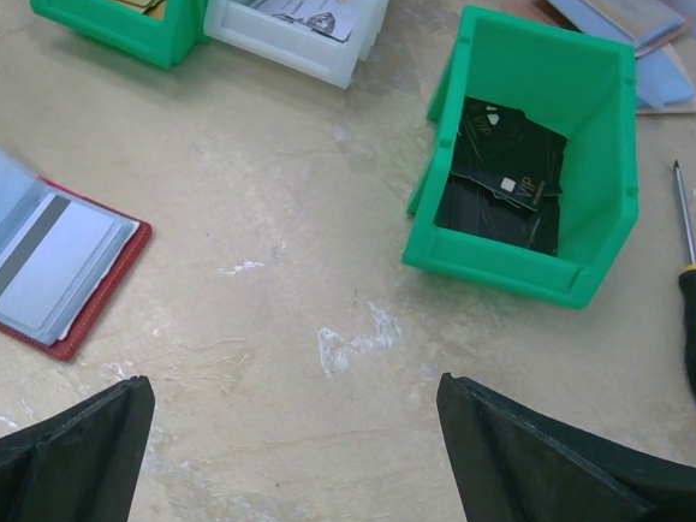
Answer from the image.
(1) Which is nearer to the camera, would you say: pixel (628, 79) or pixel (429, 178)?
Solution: pixel (429, 178)
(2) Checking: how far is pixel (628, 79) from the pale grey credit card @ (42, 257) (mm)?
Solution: 399 mm
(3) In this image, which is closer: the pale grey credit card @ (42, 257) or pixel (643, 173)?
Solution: the pale grey credit card @ (42, 257)
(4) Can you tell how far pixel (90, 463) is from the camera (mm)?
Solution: 98 mm
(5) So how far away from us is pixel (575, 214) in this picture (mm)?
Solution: 372 mm
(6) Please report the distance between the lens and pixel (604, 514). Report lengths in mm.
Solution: 71 mm
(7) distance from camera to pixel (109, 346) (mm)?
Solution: 313 mm
